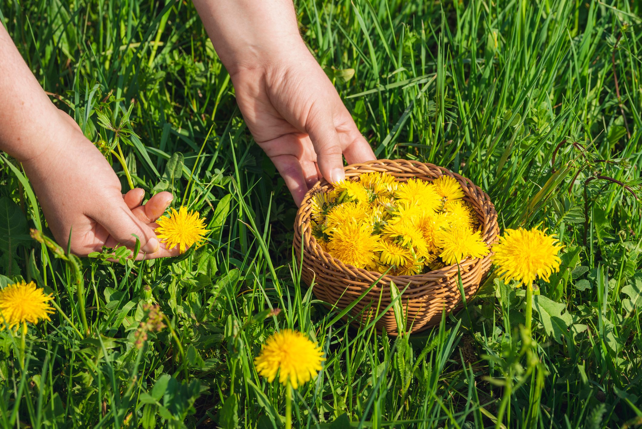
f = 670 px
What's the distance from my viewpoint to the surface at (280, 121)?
0.699 metres.

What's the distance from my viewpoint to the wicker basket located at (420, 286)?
0.547 metres.

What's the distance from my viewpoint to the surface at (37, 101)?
0.533 metres.

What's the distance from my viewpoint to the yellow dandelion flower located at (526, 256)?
0.474 metres.

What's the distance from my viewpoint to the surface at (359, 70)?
0.795 metres.

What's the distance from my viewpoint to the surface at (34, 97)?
0.534 metres.

